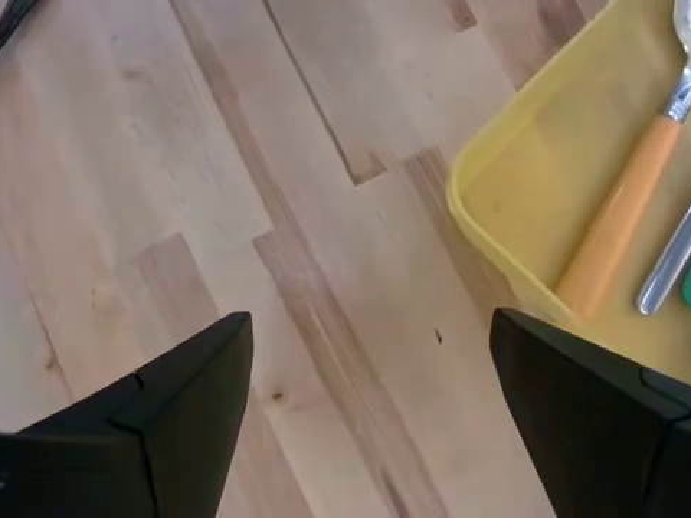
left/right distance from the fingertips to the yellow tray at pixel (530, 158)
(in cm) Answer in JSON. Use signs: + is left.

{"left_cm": -7.8}

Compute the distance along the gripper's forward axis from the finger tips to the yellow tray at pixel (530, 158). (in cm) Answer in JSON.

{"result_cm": 12.5}

